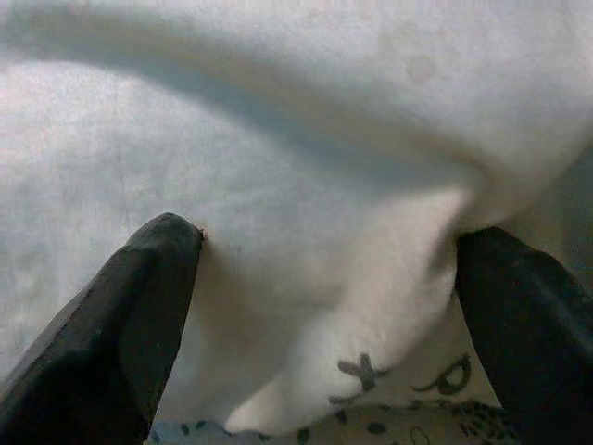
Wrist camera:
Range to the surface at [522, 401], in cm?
7.1 cm
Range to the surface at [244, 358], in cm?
11.1 cm
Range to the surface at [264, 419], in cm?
11.7 cm
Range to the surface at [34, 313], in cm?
10.5 cm
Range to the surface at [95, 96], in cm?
9.5 cm
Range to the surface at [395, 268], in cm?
8.8 cm
